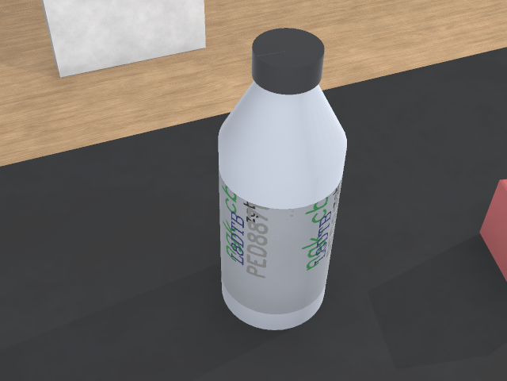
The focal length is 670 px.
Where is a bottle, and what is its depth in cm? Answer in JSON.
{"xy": [280, 184], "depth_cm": 29.3}
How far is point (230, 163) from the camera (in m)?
0.30
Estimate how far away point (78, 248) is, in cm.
41.0
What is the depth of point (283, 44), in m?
0.28
